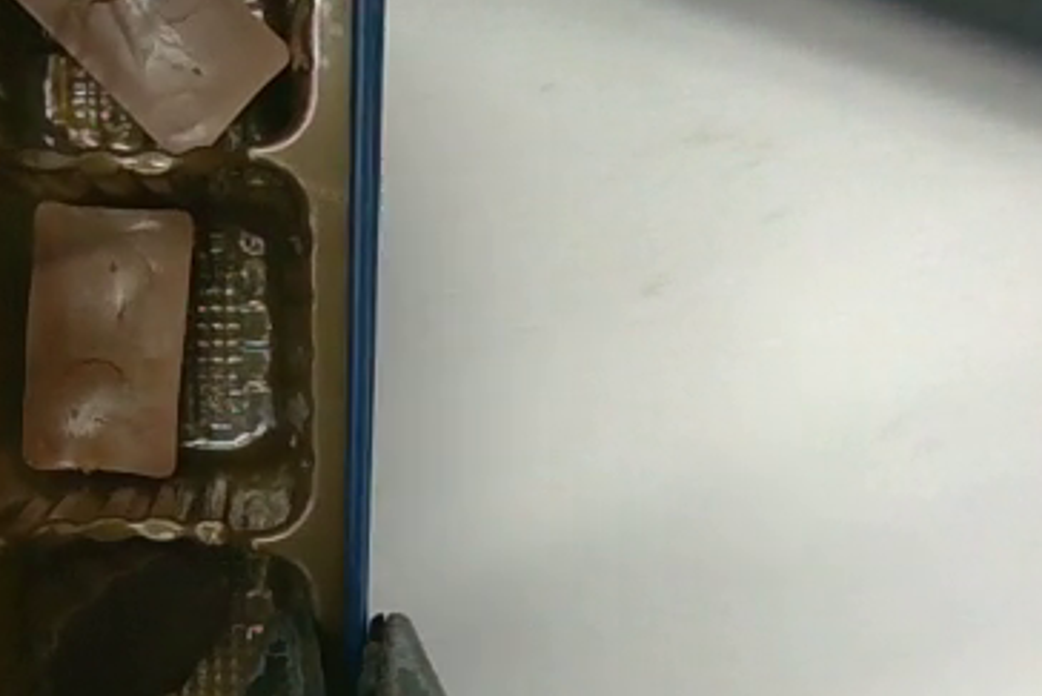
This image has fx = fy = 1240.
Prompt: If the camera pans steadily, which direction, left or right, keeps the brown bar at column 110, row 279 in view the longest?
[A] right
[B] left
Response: [B]

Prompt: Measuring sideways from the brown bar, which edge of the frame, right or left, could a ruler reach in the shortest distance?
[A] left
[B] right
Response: [A]

